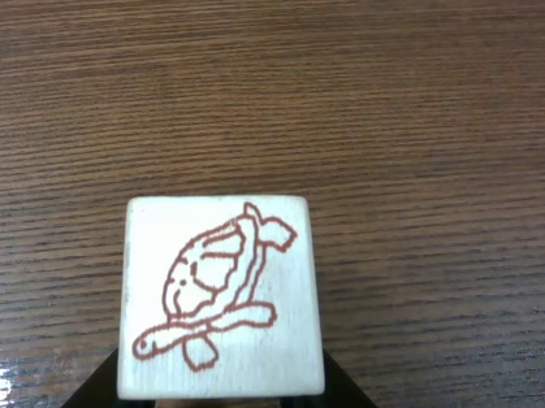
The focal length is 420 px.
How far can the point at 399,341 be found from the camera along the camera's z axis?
0.126m

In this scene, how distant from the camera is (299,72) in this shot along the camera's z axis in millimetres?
152

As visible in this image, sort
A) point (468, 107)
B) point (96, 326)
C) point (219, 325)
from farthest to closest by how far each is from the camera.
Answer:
point (468, 107)
point (96, 326)
point (219, 325)

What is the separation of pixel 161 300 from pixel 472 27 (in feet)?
0.539

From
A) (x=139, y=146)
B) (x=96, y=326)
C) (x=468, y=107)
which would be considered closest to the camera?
(x=96, y=326)

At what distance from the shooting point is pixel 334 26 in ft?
0.529

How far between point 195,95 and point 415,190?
0.079 metres

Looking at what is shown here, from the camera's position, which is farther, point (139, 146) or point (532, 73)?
point (532, 73)

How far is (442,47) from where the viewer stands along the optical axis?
16.5cm

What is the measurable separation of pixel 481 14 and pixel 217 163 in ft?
0.398

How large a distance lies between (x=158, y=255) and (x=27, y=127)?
0.316 feet

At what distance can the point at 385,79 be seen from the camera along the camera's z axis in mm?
156

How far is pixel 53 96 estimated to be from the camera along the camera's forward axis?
0.134m

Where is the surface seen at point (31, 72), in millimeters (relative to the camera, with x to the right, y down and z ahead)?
(-83, -46, 136)

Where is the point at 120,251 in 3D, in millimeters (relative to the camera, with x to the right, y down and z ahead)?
(-45, 14, 121)

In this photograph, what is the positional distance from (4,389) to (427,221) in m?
0.133

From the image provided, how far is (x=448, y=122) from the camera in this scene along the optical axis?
0.506 ft

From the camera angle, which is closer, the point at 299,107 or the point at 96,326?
the point at 96,326

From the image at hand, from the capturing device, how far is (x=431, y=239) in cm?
13.9

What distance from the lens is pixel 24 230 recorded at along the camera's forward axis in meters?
0.119

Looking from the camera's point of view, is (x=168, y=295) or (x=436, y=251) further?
(x=436, y=251)

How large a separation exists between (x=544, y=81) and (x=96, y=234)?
0.167 m

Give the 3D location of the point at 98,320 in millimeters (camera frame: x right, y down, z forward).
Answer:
(-49, 33, 114)
